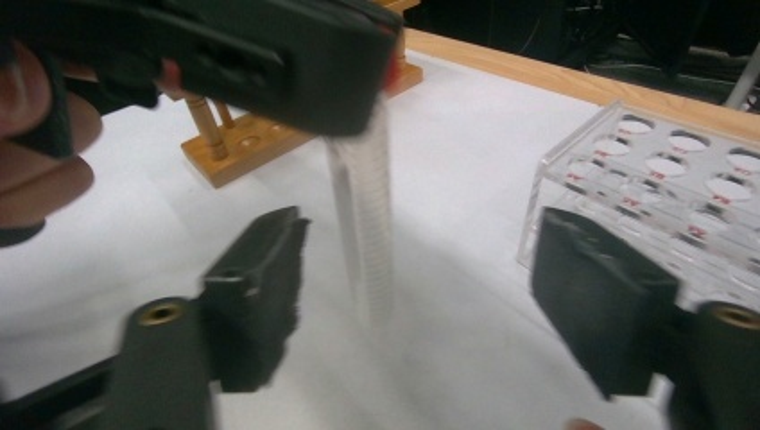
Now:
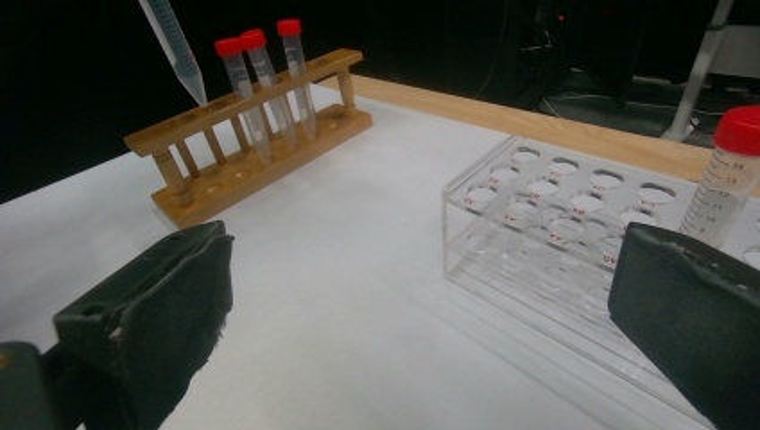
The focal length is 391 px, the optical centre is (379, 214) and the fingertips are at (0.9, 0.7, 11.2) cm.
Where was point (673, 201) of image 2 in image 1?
out of view
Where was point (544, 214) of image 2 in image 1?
[675, 199]
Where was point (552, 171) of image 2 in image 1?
[675, 146]
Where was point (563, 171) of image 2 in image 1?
[688, 147]
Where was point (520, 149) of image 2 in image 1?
[626, 117]
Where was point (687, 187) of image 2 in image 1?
out of view
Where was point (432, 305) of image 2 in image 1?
[504, 292]
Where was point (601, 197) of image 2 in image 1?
[744, 183]
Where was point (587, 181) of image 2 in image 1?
[723, 162]
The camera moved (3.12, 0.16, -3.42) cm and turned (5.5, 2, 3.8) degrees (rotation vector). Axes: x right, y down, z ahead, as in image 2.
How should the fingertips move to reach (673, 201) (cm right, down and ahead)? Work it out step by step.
In image 1: out of view, so can't triangulate
Depth by eye ~ 19.2 cm
Right of the camera ~ 14.6 cm
Down from the camera ~ -0.6 cm
Offset = (right, down, depth) - fingertips = (14.6, -0.6, 19.2) - (0.9, 0.7, 11.2) = (13.7, -1.3, 8.0) cm
Would closing now pinch that exact spot? no
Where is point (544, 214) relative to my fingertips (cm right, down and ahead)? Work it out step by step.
In image 1: (675, 199)
Lens distortion: small
Corrected for the turn = (675, 199) rotated by (-5.5, -2, -3.8) degrees = (653, 218)
Shift in x = 653 - 544 = 109 px
Pixels from centre = 653 - 379 = 274 px
Depth = (focal length * move right - pixels from centre * move ahead) / shift = (391 * 3.12 - 274 * (-3.42)) / 109 = (1219.92 - (-937.08)) / 109 = 2157 / 109 = 19.8 cm
Right of the camera = (x - centre x) * depth / focal length = (544 - 379) * 19.8 / 391 = 8.4 cm
Down from the camera = (y - centre y) * depth / focal length = (214 - 214) * 19.8 / 391 = 0.0 cm
Offset = (right, down, depth) - fingertips = (8.4, 0.0, 19.8) - (0.9, 0.7, 11.2) = (7.5, -0.7, 8.6) cm
Would closing now pinch that exact spot? no
